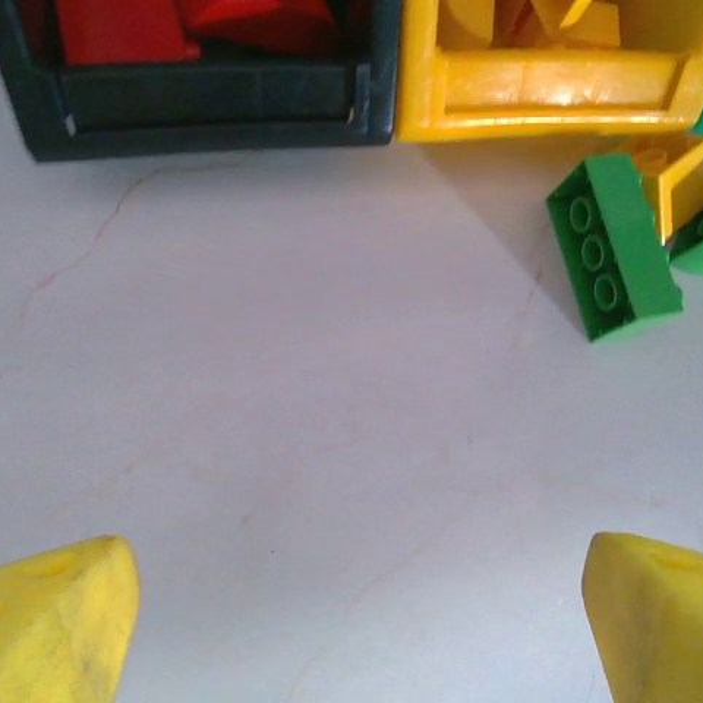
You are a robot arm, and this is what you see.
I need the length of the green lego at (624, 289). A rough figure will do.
Around 0.07 m long.
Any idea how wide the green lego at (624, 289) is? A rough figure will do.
0.04 m or so.
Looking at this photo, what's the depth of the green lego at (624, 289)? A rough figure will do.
About 0.21 m.
